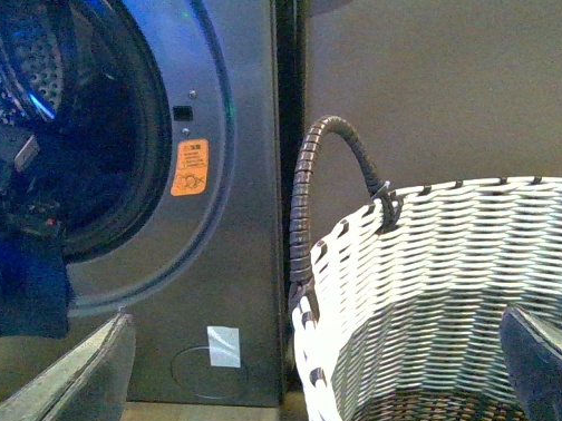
How far from the camera would you say the basket at 471,281 is? A rough figure will do. Write numbers in words.

Forty-four centimetres

What's the distance from my viewpoint to the point at 410,397? A rough figure will do. Write numbers in words.

Fifty-one centimetres

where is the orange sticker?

it's stuck on the front of the grey machine, just right of the round opening.

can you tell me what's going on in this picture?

a white woven basket with a dark handle sits in front of a grey front-loading washing machine with dark cloth hanging out of its opening, and gripper fingers show at the bottom edges.

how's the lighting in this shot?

fairly dim overall, with the basket brighter

